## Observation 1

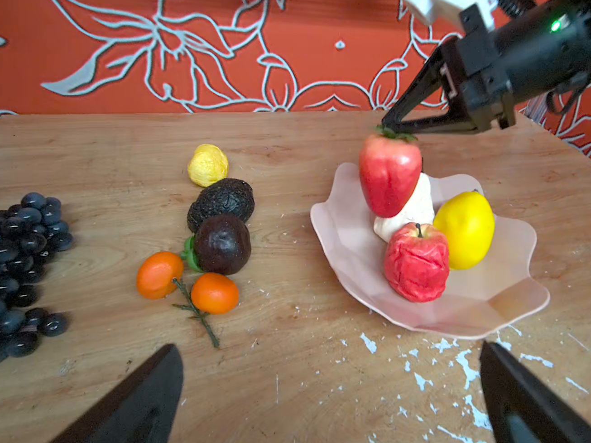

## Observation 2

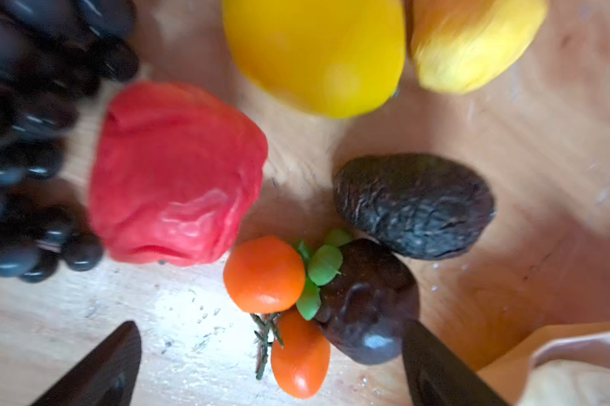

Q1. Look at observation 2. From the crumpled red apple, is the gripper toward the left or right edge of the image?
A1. right

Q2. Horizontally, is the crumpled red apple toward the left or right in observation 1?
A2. right

